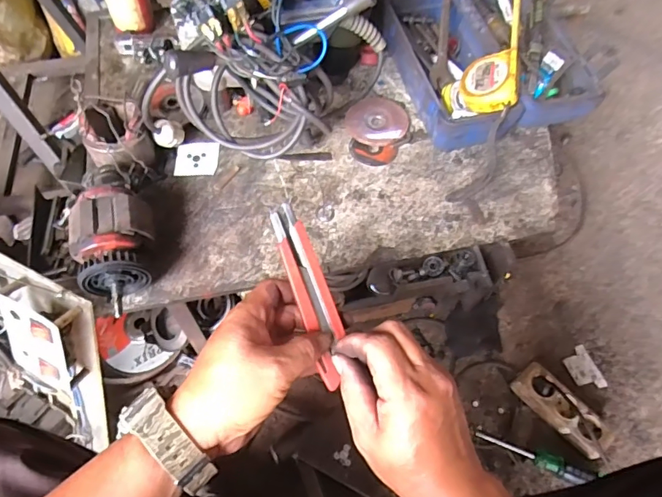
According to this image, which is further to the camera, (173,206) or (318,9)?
(173,206)

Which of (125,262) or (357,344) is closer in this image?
(357,344)

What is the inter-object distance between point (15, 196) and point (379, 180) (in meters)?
0.71

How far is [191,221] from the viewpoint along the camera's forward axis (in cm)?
61.2

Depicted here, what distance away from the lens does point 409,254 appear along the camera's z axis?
0.61m

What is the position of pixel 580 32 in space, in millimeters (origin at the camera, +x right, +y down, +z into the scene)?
(637, -556, 1269)

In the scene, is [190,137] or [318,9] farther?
[190,137]

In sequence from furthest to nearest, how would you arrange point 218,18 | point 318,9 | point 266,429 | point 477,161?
point 266,429 → point 477,161 → point 318,9 → point 218,18

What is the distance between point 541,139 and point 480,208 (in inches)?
6.35

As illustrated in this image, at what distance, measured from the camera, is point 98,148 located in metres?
0.58

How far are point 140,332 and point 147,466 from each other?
54.3 centimetres

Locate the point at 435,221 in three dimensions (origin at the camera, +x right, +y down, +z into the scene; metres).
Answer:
(0.136, -0.036, 0.636)

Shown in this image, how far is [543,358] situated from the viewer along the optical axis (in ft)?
2.83

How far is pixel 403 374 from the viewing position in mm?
326

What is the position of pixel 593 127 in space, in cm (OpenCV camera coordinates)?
(58.8, -27.3, 111.3)

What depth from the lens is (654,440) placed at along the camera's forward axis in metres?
0.80

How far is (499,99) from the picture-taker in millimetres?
629

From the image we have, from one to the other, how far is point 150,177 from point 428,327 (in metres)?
0.54

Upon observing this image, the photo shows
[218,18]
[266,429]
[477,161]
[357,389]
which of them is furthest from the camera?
[266,429]

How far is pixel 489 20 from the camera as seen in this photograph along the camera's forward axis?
72.5 centimetres

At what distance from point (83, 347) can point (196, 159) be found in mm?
286

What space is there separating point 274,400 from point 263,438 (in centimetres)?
49.3

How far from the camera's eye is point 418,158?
68.4 centimetres
